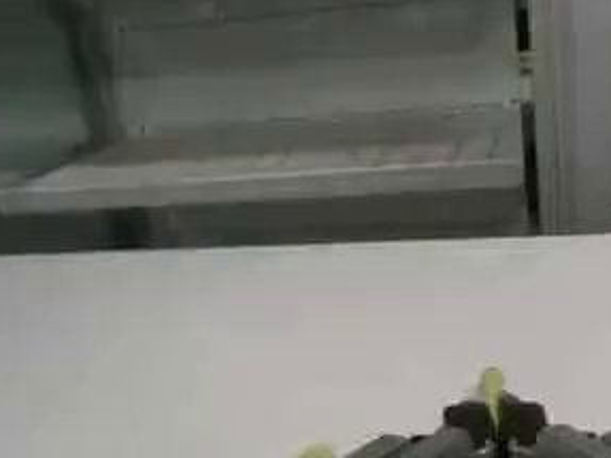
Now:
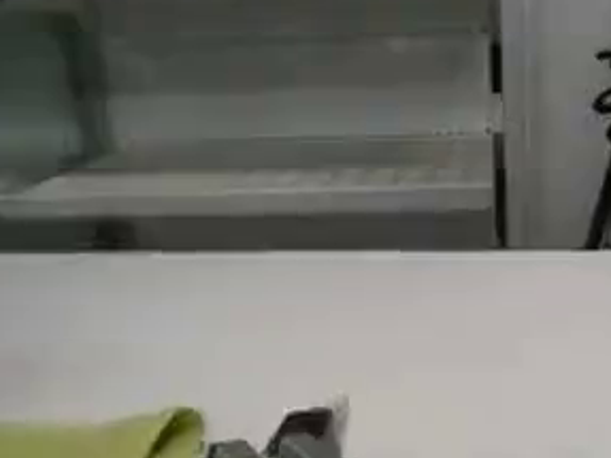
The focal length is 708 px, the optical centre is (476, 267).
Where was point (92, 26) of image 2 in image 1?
[92, 5]
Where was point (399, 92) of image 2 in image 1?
[418, 63]
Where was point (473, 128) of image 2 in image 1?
[500, 100]
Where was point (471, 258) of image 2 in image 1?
[505, 246]
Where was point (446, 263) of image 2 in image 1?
[476, 252]
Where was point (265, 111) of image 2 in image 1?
[277, 90]
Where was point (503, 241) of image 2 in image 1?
[535, 220]
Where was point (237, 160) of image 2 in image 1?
[249, 143]
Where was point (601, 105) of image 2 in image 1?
out of view
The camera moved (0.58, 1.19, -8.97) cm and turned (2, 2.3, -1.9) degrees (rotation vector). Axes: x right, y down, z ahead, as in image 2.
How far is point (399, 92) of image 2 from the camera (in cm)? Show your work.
Match in image 1: (418, 63)
Lens distortion: small
With the camera's turn undone = (418, 63) rotated by (-2, -2.3, 1.9) degrees = (396, 87)
Shift in y = 87 - 92 = -5 px, too small to triangulate
Depth by eye ~ 143.4 cm
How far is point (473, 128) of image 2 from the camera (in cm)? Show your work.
Match in image 1: (500, 100)
Lens distortion: small
With the camera's turn undone = (500, 100) rotated by (-2, -2.3, 1.9) degrees = (477, 126)
Shift in x = 477 - 473 = 4 px, too small to triangulate
Depth by eye ~ 144.1 cm
